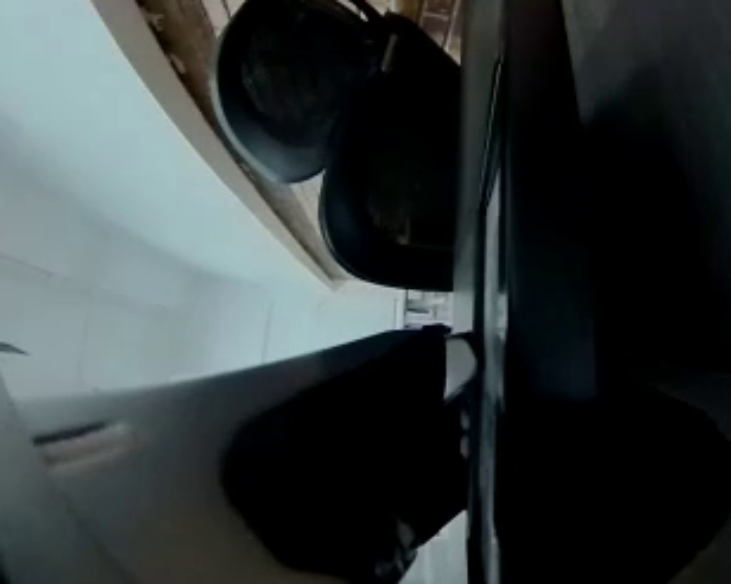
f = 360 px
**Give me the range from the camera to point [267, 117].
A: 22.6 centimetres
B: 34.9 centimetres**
B

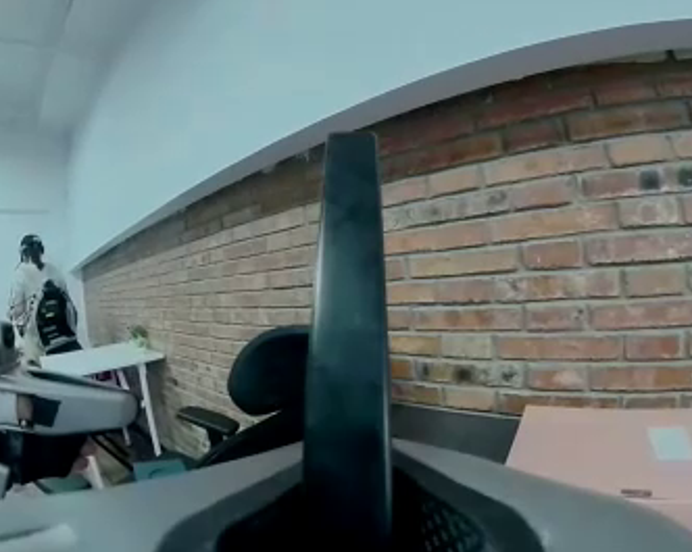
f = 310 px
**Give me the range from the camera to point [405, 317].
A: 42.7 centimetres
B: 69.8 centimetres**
B

